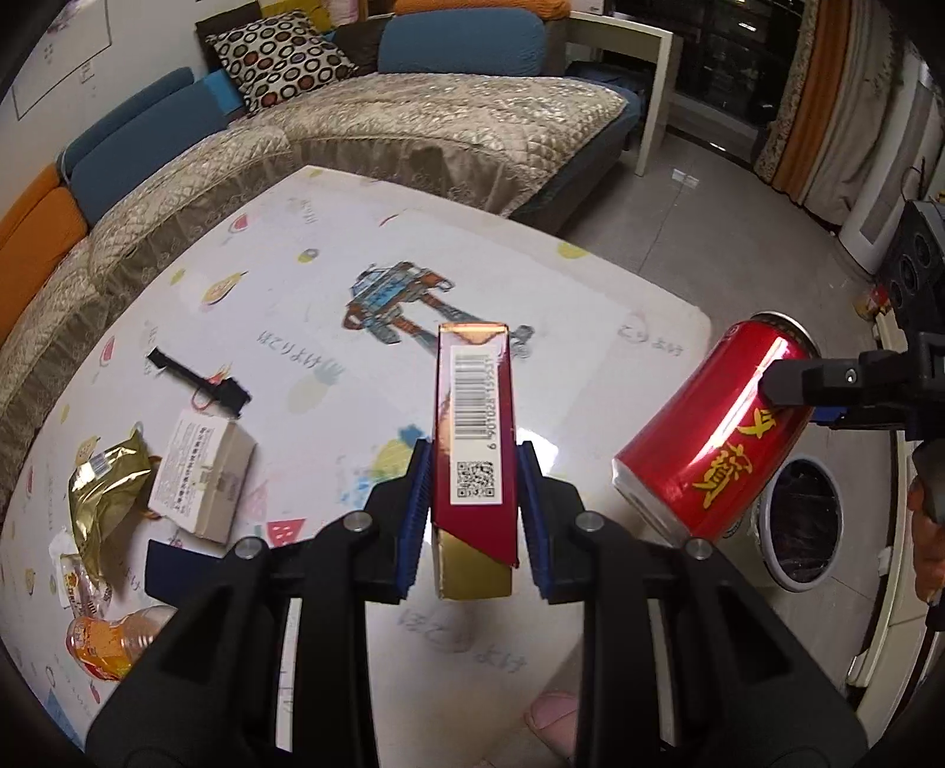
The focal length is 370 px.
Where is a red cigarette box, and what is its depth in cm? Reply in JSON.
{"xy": [473, 425], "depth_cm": 9.9}
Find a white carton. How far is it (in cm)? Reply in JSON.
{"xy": [201, 470], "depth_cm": 19.5}
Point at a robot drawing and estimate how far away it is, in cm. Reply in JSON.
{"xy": [378, 292], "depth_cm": 33.9}
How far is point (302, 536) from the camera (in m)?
0.214
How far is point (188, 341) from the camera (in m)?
0.312
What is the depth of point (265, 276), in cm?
36.2
